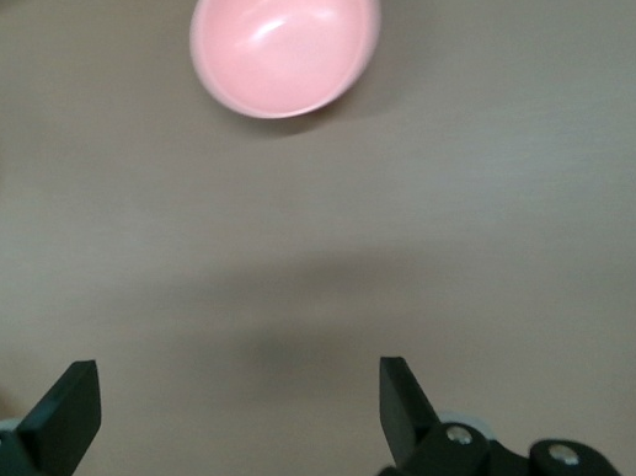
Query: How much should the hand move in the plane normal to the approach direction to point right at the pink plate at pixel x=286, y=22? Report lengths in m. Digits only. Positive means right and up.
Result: [0.03, 0.17]
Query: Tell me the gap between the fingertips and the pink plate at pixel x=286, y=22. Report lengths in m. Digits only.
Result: 0.30
